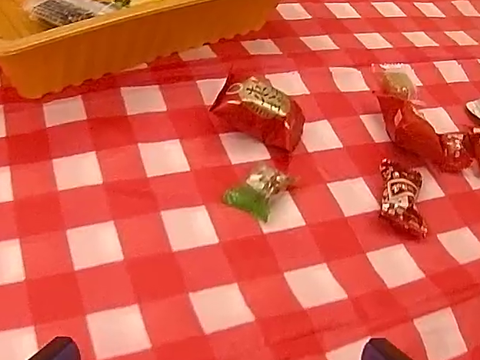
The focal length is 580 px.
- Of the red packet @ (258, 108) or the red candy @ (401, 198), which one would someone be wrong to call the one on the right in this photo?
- The red packet.
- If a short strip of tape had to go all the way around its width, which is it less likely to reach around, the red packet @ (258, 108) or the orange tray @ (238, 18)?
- The orange tray.
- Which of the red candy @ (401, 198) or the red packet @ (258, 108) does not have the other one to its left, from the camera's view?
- The red packet.
